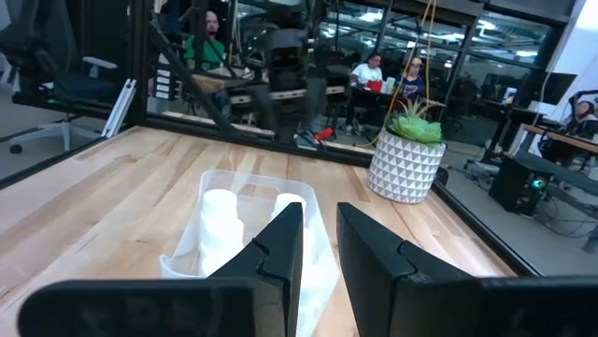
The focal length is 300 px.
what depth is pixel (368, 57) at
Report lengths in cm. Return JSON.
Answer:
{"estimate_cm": 375.2}
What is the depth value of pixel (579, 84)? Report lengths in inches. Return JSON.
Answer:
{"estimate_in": 98.8}
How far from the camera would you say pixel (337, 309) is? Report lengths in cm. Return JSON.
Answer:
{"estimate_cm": 31.9}
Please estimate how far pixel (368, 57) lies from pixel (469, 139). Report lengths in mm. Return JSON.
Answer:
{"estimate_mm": 1748}
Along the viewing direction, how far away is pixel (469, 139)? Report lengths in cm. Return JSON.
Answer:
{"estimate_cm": 403.9}
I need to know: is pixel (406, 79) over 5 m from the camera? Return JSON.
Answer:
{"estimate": false}
